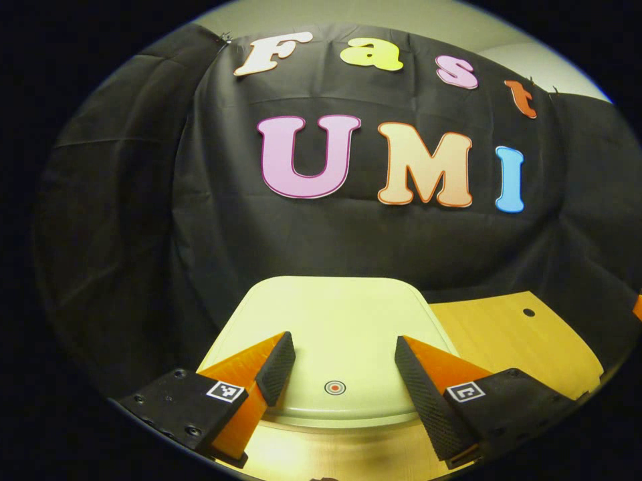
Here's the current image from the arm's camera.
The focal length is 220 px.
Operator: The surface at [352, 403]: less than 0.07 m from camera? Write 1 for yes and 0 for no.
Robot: 0
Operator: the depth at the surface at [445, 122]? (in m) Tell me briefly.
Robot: The surface at [445, 122] lies at roughly 0.498 m from the camera.
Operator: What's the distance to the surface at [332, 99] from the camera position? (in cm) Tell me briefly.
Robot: In camera coordinates, the surface at [332, 99] has a depth of 51.3 cm.
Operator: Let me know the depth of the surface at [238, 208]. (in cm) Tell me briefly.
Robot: The camera is separated from the surface at [238, 208] by 65.0 cm.
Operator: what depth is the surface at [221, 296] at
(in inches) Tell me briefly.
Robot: The surface at [221, 296] has a depth from the camera of 30.1 in.
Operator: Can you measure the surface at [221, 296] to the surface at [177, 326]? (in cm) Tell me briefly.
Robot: The distance separating the surface at [221, 296] and the surface at [177, 326] is roughly 24.9 cm.
